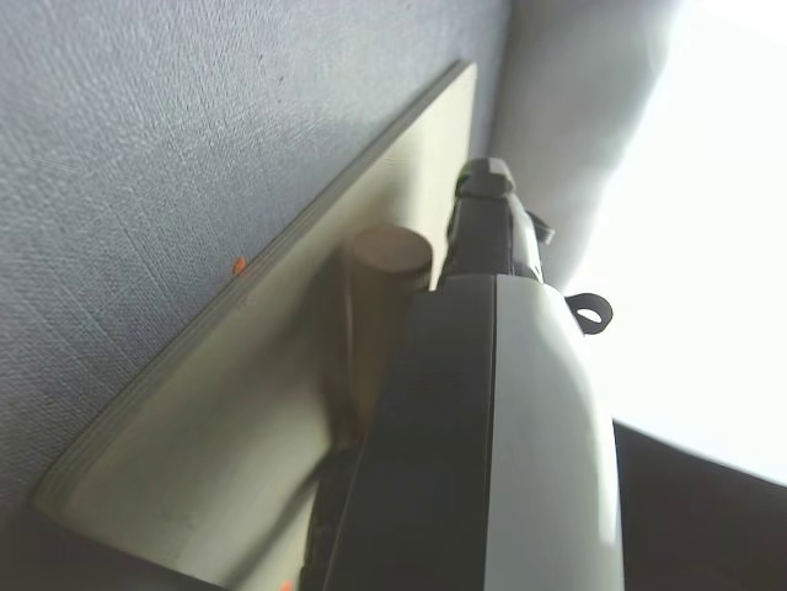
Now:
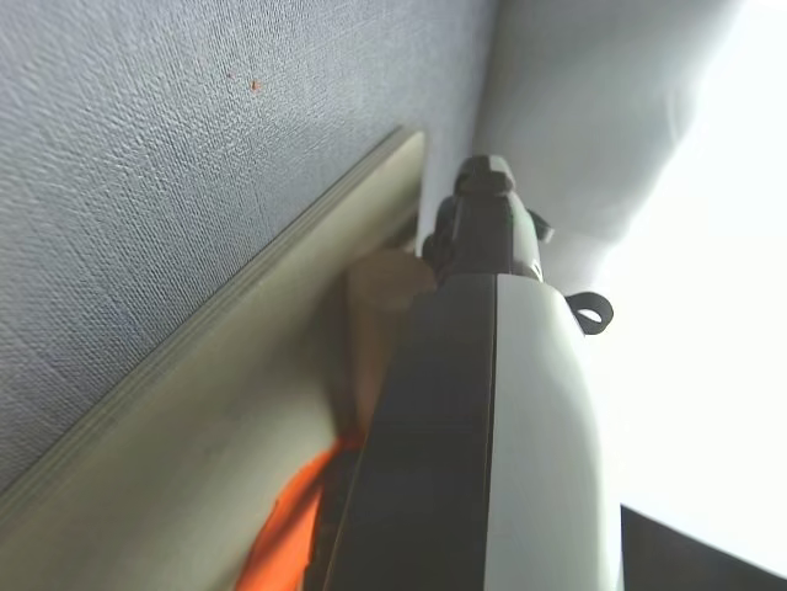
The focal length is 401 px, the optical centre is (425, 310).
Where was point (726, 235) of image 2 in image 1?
[702, 155]
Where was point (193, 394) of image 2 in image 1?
[369, 192]
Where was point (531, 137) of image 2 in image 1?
[543, 82]
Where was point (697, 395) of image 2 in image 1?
[691, 310]
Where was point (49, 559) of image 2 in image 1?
[315, 256]
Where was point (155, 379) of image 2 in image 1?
[359, 169]
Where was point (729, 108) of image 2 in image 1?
[695, 48]
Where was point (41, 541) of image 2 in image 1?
[317, 238]
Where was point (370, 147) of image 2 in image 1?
[445, 67]
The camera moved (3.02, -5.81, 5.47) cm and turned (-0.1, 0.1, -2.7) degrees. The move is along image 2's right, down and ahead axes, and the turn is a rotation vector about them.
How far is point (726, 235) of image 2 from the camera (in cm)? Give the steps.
Same point in image 1: (702, 155)
Lens distortion: too large to triangulate
Depth by eye ≈ 22.2 cm
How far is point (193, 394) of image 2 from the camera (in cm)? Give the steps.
Same point in image 1: (369, 192)
Lens distortion: small
Without the rotation = (369, 192) rotated by (0.1, -0.1, 2.7) degrees = (374, 189)
Disparity in y = 189 − 394 = -205 px
Pixels from centre = 189 − 310 = -121 px
Depth = (focal length × move down − pixels from centre × move ahead) / disparity = (401 × (-5.81) − (-121) × 5.47) / (-205) = (-2329.81 − (-661.87)) / (-205) = -1667.94 / (-205) = 8.1 cm
